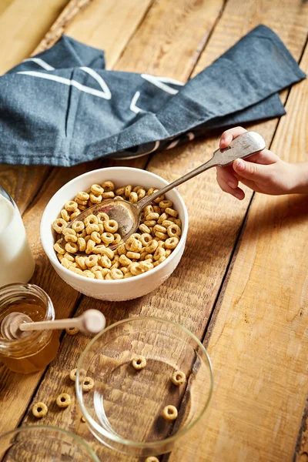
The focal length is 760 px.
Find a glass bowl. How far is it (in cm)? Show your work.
Position in the image: (145, 387)
Edge pixels: (111, 447), (175, 323)
Span in the image = sqrt((175 - 111)**2 + (447 - 323)**2) = 140 px
Physical span ~ 11.5 cm
Depth = focal length * physical span / span in the image = 760 * 11.5 / 140 = 62.4 cm
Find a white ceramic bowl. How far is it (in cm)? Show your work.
Position in the image: (124, 284)
Edge pixels: (88, 172), (136, 296)
Span in the image = sqrt((136 - 88)**2 + (296 - 172)**2) = 133 px
Physical span ~ 11.4 cm
Depth = focal length * physical span / span in the image = 760 * 11.4 / 133 = 65.1 cm
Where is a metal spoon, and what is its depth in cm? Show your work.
Position in the image: (135, 210)
Edge pixels: (64, 244), (261, 138)
Span in the image = sqrt((261 - 64)**2 + (244 - 138)**2) = 224 px
Physical span ~ 20.2 cm
Depth = focal length * physical span / span in the image = 760 * 20.2 / 224 = 68.5 cm
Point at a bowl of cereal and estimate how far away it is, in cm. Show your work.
Position in the image: (102, 233)
Edge pixels: (41, 235), (185, 235)
Span in the image = 185 - 41 = 144 px
Physical span ~ 12.8 cm
Depth = focal length * physical span / span in the image = 760 * 12.8 / 144 = 67.6 cm
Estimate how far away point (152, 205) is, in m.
0.700
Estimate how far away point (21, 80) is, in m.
0.778
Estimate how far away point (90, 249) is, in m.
0.668
